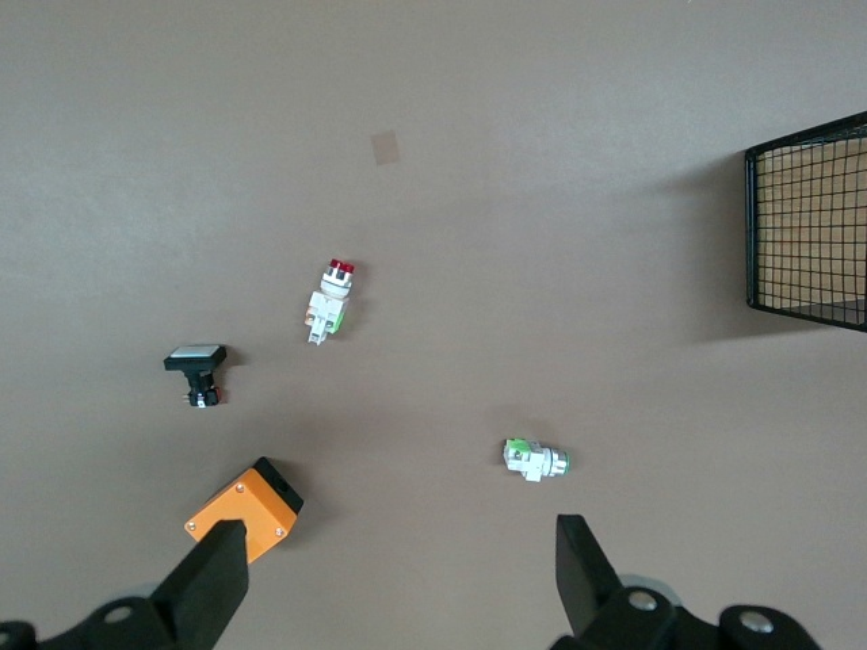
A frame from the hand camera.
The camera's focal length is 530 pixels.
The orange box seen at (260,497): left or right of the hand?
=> Looks like left.
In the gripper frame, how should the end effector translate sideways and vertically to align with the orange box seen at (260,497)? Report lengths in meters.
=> The gripper should go 0.164 meters to the left and 0.131 meters down.
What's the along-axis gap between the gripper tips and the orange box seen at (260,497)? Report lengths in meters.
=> Something like 0.338 meters.
